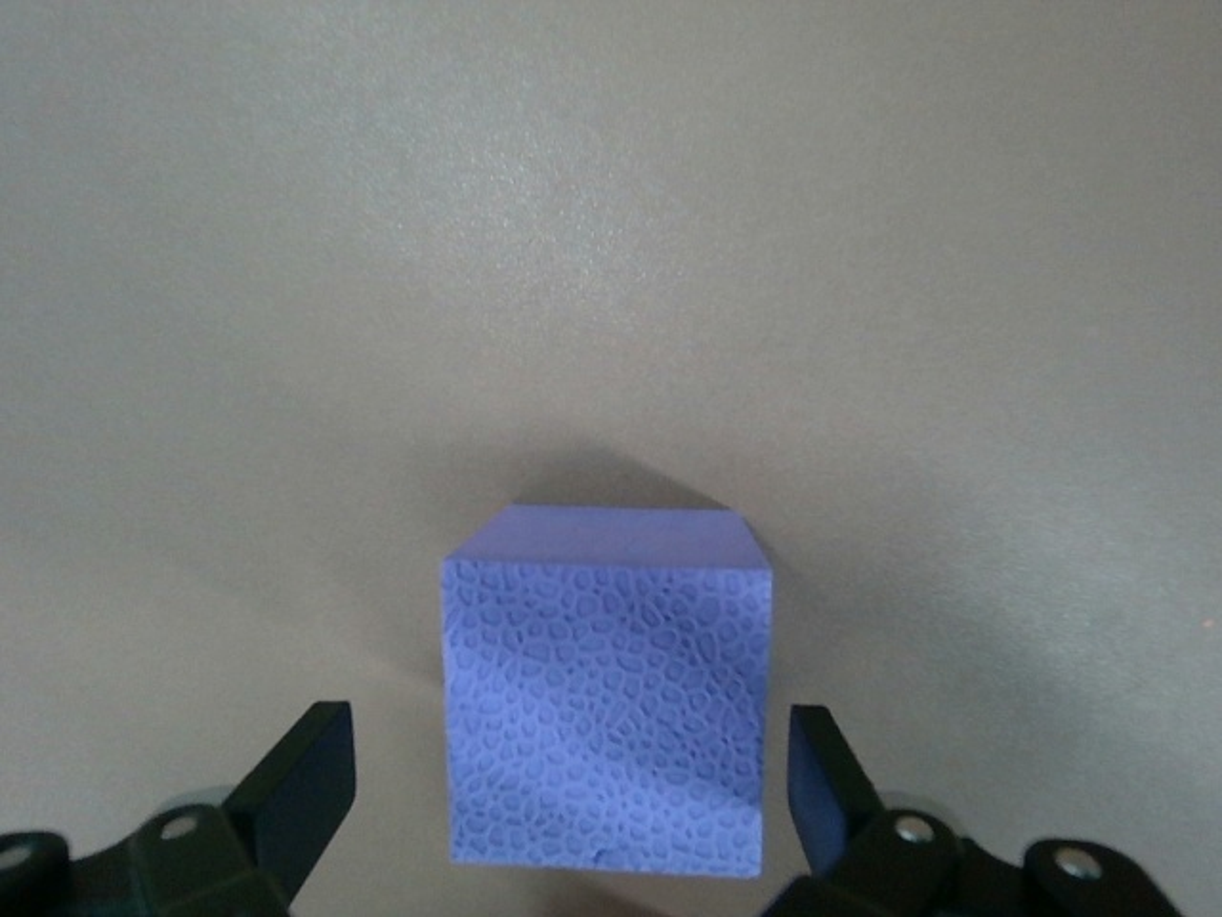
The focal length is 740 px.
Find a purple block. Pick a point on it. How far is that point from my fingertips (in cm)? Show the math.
Where the fingertips would meet: pixel (570, 746), depth ≈ 16.4 cm
Purple block: pixel (604, 631), depth ≈ 13.5 cm
Ahead = object depth - fingertip depth = 13.5 - 16.4 = -2.9 cm
Right of the fingertips ≈ 0.8 cm
Down from the fingertips ≈ -3.2 cm
Total distance = √(ahead² + right² + down²) = √((-2.9)² + 0.8² + (-3.2)²) = 4.4 cm
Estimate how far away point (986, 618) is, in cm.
19.0
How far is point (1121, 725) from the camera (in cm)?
19.1
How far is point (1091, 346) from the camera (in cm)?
18.1
